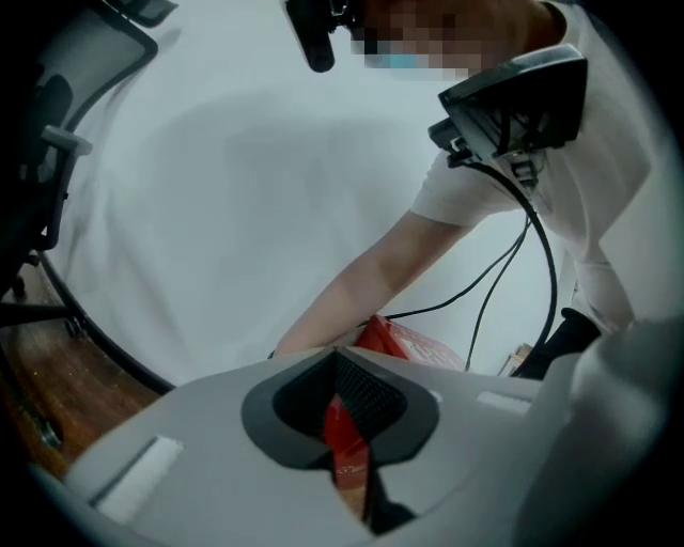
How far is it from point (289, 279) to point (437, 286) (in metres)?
0.399

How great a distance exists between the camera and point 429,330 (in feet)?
1.506

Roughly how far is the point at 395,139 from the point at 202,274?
1.636ft

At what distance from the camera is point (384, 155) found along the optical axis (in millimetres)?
300

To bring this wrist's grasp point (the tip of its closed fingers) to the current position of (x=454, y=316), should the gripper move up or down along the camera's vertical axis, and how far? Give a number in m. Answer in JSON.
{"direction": "down", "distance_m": 0.100}

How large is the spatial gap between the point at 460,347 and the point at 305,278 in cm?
68.5

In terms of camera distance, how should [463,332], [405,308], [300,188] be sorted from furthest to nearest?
[463,332] > [405,308] > [300,188]

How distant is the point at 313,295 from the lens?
32.7 centimetres

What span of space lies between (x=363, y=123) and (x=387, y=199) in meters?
0.178

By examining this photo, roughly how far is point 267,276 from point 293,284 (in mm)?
52

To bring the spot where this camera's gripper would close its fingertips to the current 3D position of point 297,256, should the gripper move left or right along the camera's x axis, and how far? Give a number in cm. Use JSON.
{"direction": "left", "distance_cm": 9.3}

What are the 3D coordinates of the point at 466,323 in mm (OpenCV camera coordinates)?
(480, 195, 517)

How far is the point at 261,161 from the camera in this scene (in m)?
0.243

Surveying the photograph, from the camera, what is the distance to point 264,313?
12.06 inches

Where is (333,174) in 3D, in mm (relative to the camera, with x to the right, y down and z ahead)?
(-15, -191, 286)

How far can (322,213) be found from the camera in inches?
11.73

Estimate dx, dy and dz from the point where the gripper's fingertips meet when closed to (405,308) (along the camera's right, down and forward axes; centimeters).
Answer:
(16.1, 4.2, 29.8)

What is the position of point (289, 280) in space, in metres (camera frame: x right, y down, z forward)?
(-0.103, 0.015, 0.307)

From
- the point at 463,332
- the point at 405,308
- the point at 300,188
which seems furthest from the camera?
the point at 463,332

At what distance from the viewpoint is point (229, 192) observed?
0.785 ft

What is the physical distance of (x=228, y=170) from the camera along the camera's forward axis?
228mm

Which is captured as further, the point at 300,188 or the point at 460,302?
the point at 460,302

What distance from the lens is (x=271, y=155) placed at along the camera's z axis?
24.6cm

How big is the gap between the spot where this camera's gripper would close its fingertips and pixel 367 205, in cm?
28.8

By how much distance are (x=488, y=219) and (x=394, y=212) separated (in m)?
0.396

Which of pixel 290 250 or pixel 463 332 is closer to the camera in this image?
pixel 290 250

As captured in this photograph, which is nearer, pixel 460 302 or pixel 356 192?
pixel 356 192
